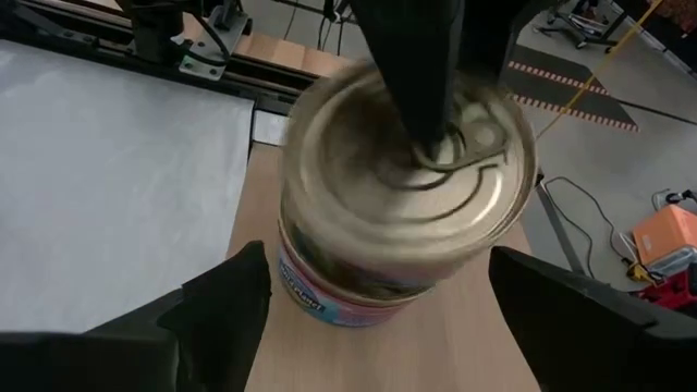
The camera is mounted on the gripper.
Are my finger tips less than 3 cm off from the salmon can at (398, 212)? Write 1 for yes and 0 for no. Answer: 1
